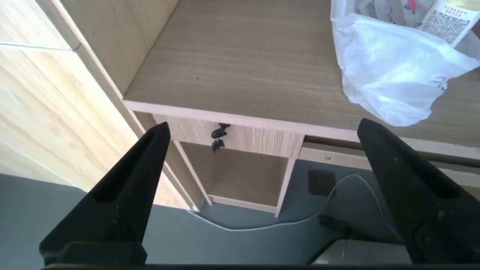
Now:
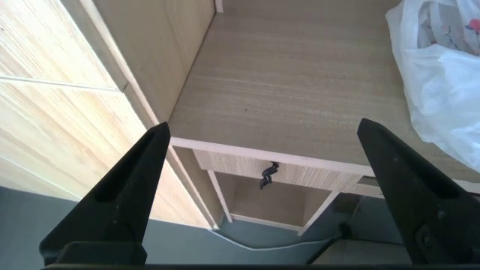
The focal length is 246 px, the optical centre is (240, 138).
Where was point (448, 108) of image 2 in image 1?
[363, 68]
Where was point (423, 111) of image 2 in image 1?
[346, 73]
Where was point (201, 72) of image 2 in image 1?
[161, 47]
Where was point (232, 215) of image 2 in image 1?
[210, 197]
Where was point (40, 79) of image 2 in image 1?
[3, 41]
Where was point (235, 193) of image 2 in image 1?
[213, 175]
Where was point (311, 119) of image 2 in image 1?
[254, 85]
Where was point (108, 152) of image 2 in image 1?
[77, 120]
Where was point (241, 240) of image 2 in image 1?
[221, 221]
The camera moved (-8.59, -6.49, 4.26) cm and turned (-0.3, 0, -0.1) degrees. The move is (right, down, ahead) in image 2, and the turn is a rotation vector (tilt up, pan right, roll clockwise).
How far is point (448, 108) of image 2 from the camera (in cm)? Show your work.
Match in image 1: (363, 68)
Lens distortion: small
Without the rotation = (363, 68) rotated by (0.3, 0, 0.1) degrees = (363, 67)
Parallax in x = 363 − 448 = -85 px
Pixels from centre = 363 − 240 = 123 px
Depth = (focal length × move right − pixels from centre × move ahead) / parallax = (246 × (-8.59) − 123 × 4.26) / (-85) = (-2113.14 − 523.98) / (-85) = -2637.12 / (-85) = 31.0 cm
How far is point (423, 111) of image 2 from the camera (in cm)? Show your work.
Match in image 1: (346, 73)
Lens distortion: small
Without the rotation = (346, 73) rotated by (0.3, 0, 0.1) degrees = (346, 72)
Parallax in x = 346 − 423 = -77 px
Pixels from centre = 346 − 240 = 106 px
Depth = (focal length × move right − pixels from centre × move ahead) / parallax = (246 × (-8.59) − 106 × 4.26) / (-77) = (-2113.14 − 451.56) / (-77) = -2564.7 / (-77) = 33.3 cm
